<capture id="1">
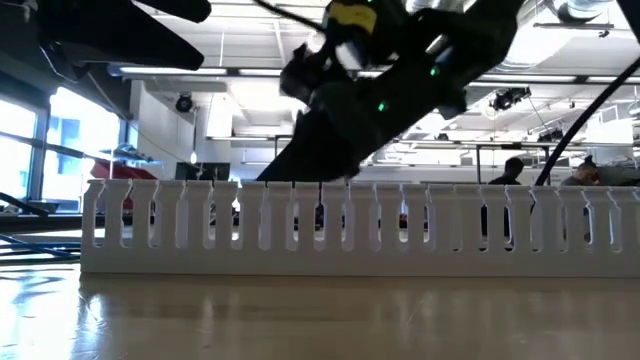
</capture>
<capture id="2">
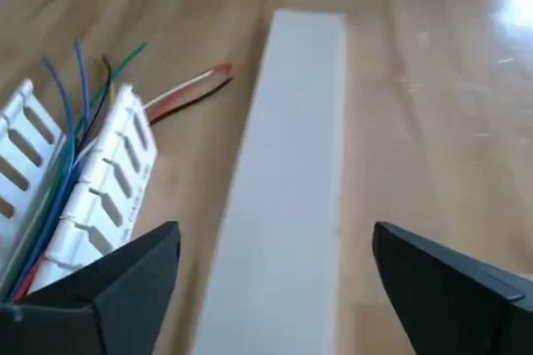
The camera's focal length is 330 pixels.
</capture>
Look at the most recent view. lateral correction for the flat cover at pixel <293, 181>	right
